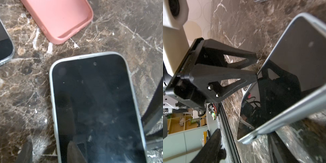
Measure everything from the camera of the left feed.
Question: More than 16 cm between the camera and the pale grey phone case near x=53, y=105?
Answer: no

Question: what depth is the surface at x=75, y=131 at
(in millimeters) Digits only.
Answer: 102

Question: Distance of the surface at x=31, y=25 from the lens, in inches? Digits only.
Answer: 4.4

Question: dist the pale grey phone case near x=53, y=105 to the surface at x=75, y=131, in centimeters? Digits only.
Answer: 2.9

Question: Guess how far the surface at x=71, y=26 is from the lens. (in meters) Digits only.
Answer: 0.139

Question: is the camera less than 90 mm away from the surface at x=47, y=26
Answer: no

